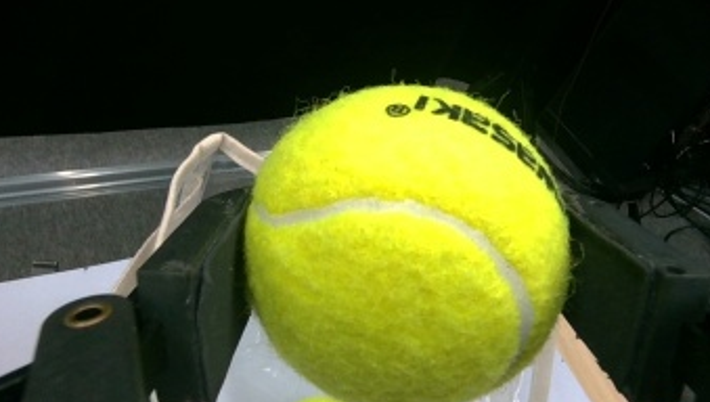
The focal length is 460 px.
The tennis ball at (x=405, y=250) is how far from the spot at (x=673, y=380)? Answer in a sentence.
It's about 1.8 inches.
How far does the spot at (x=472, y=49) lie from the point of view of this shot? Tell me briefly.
About 57.2 inches.
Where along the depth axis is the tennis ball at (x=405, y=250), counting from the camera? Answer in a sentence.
It's roughly 2.8 inches from the lens.
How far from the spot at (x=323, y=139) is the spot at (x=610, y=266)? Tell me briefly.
About 2.1 inches, straight-line.
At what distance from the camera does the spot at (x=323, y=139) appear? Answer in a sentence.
I'd say 3.1 inches.
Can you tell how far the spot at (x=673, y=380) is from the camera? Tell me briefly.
Looks like 2.8 inches.
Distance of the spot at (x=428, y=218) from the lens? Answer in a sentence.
That's 2.8 inches.
